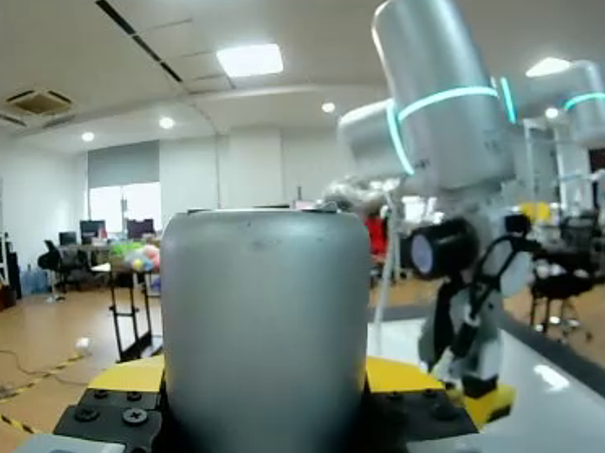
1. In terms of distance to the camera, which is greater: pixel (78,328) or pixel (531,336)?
Pixel (78,328)
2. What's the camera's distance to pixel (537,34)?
246.8 centimeters
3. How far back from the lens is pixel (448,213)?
28.1 centimeters
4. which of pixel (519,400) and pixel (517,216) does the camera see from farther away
Pixel (519,400)
